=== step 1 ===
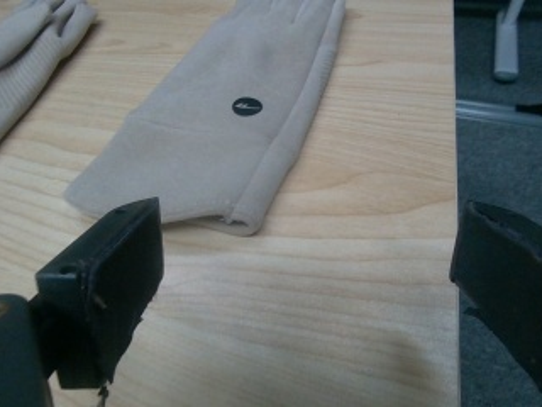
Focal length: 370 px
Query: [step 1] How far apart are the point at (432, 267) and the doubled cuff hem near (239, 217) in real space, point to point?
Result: 74 mm
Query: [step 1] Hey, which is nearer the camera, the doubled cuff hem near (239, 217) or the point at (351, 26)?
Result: The doubled cuff hem near (239, 217)
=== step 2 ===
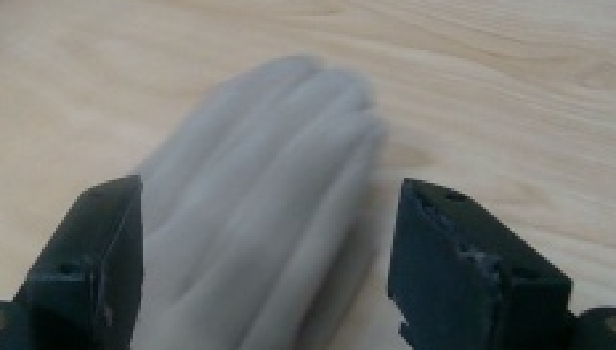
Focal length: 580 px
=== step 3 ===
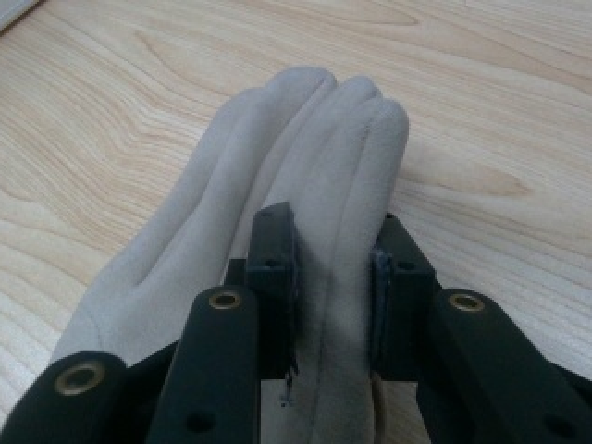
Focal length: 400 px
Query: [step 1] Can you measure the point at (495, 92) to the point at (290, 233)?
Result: 1333 mm
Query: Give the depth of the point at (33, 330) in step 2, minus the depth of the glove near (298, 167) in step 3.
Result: -56 mm
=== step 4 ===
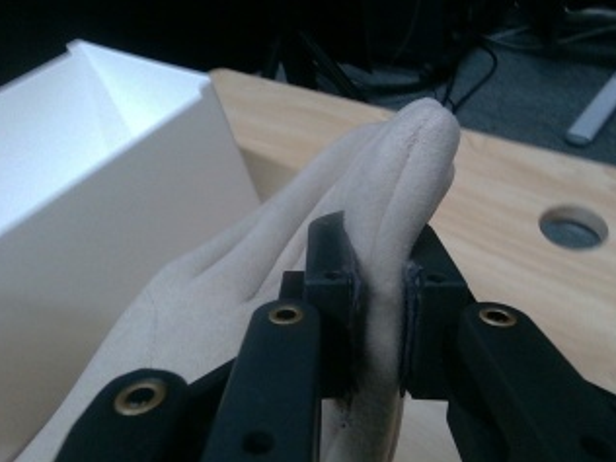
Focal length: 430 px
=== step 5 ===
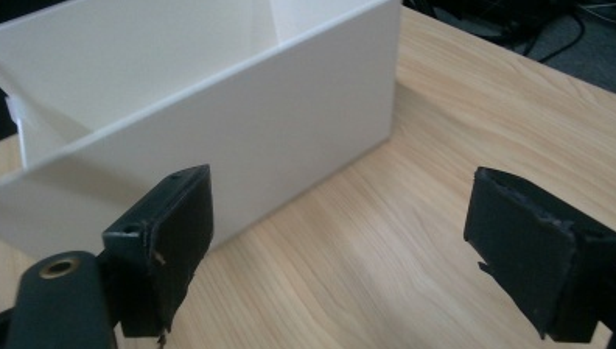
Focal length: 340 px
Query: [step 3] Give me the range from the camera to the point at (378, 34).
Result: 179 mm
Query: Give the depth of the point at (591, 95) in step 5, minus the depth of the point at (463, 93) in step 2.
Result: 110 mm
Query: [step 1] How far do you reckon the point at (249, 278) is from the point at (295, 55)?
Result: 146 mm
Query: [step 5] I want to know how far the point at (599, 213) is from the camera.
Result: 261 mm
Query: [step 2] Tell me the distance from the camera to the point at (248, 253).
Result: 173 mm
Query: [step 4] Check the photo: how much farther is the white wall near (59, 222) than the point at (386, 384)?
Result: 179 mm
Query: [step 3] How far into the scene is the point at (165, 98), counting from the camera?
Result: 176 mm
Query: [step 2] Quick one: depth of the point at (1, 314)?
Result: 66 mm
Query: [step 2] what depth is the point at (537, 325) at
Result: 76 mm
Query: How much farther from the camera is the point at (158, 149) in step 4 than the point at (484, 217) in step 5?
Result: 205 mm
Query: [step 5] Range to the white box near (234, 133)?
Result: 217 mm
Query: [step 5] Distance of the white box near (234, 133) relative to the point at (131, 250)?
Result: 160 mm
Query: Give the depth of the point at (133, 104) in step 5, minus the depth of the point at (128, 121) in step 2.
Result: 127 mm
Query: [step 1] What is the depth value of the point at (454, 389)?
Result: 106 mm
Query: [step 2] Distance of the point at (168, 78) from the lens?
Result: 253 mm
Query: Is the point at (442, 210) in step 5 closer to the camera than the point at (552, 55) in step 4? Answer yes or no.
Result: Yes
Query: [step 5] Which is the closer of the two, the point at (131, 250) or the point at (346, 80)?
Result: The point at (131, 250)
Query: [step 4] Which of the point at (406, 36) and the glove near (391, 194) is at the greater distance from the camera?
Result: The point at (406, 36)
